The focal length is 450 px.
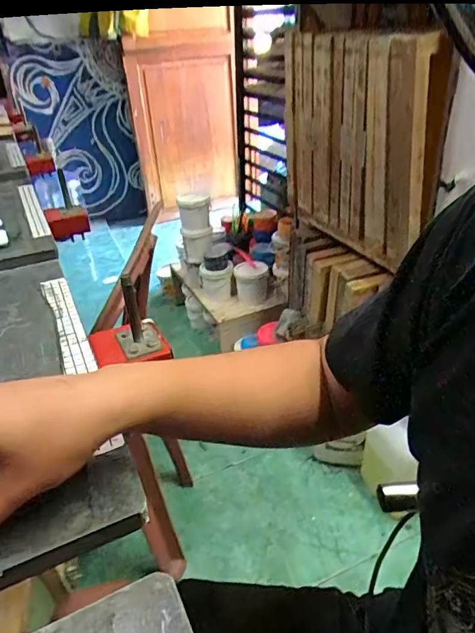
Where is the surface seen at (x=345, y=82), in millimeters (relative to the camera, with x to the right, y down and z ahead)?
(242, -526, 1020)

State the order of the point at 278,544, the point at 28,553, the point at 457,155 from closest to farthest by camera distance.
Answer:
1. the point at 28,553
2. the point at 457,155
3. the point at 278,544

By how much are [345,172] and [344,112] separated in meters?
0.14

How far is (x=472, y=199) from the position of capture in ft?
0.98

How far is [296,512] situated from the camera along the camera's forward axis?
119.9 centimetres

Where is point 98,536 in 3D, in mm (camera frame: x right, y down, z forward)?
(-91, 145, 299)

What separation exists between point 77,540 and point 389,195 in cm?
93.8

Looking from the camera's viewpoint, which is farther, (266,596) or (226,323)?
(226,323)

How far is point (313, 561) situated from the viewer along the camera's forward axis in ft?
3.62

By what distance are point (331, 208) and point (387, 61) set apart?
0.39 metres

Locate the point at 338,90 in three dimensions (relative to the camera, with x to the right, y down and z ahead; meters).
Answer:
(0.236, -0.530, 1.066)

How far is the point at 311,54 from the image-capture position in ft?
3.70

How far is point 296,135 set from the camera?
127.3cm

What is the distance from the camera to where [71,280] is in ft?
8.04

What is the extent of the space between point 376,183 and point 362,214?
10.1 centimetres

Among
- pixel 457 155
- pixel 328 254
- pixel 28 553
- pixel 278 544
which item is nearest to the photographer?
pixel 28 553

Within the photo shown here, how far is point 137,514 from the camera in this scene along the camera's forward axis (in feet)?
1.01

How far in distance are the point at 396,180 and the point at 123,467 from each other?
0.86 m

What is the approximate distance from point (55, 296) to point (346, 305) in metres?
0.77

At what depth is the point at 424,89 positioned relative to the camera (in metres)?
0.86

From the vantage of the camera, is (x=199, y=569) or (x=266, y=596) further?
(x=199, y=569)

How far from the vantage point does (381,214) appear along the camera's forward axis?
1064 millimetres

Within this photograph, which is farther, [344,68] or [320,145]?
[320,145]
